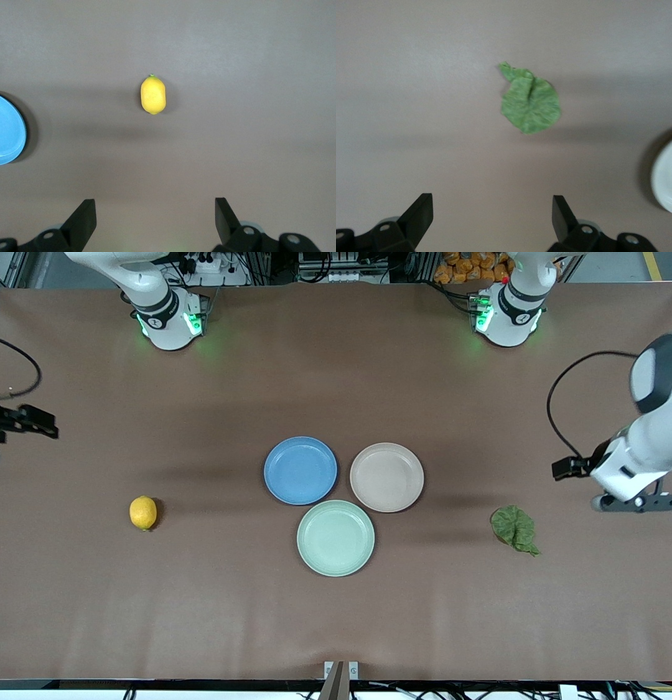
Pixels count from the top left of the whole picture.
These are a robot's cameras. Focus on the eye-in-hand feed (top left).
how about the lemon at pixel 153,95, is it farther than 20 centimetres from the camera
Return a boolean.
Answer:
true
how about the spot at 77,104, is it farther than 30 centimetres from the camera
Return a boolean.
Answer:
true
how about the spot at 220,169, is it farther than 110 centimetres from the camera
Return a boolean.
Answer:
false
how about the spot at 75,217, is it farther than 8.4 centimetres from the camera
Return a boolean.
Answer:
true
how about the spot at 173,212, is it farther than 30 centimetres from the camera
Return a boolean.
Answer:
true
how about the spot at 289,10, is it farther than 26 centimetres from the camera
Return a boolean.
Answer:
true
